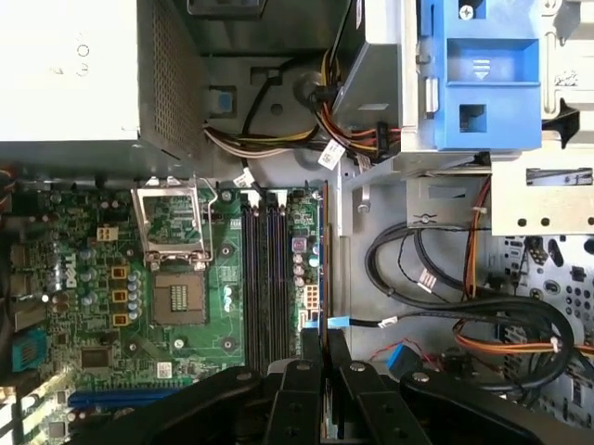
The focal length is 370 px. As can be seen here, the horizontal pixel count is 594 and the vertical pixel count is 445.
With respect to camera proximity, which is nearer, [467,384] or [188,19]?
[467,384]

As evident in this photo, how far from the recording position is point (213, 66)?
295 mm

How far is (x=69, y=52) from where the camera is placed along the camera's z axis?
0.471 feet

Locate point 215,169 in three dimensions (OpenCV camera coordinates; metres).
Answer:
(-0.066, -0.047, 0.296)

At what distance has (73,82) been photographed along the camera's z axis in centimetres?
14.4

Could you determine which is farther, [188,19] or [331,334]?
[188,19]

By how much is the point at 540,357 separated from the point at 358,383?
8.23 inches

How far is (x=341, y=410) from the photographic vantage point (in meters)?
0.112

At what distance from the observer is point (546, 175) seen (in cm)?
15.4

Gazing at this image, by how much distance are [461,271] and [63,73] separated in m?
0.300

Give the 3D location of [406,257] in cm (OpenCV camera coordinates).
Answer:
(9.2, 2.6, 31.0)

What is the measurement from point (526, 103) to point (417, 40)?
4.9cm

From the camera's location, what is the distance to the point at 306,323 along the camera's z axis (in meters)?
0.286

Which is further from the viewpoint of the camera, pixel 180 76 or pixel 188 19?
pixel 188 19

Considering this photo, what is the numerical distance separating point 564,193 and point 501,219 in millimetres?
29

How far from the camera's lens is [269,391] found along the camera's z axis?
11.0 cm

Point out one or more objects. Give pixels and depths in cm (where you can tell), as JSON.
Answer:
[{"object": "blue drive caddy", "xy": [478, 75], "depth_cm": 14.5}, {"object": "CPU socket", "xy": [177, 297], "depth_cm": 28.8}, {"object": "grey power supply", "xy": [65, 75], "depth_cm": 14.4}, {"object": "ram", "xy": [325, 260]}]

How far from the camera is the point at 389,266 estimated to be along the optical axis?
0.311 m
